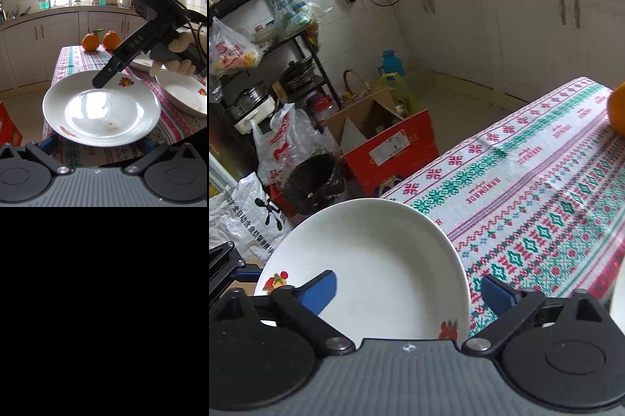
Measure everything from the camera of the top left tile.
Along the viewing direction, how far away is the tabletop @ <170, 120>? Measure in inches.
7.3 in
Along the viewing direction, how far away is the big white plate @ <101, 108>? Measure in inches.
7.7 in
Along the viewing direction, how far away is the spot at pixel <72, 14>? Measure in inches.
32.0 in
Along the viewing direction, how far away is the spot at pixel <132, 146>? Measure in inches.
5.8 in
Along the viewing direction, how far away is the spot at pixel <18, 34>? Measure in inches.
29.1 in
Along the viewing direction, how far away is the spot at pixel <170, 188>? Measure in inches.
1.5 in
